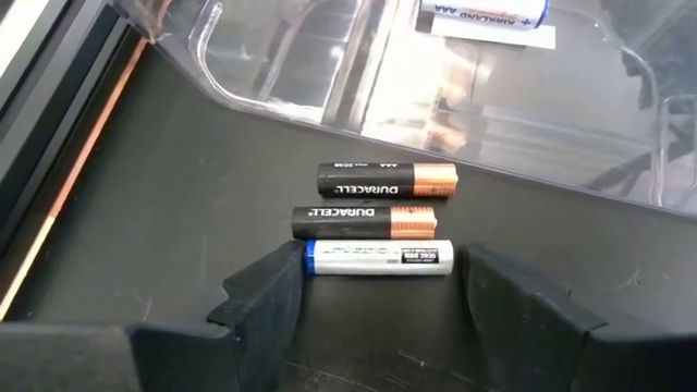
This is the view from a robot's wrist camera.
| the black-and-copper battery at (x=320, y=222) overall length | 4.1 centimetres. |
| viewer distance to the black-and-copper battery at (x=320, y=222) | 10.2 centimetres. |
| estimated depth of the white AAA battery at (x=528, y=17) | 11.7 centimetres. |
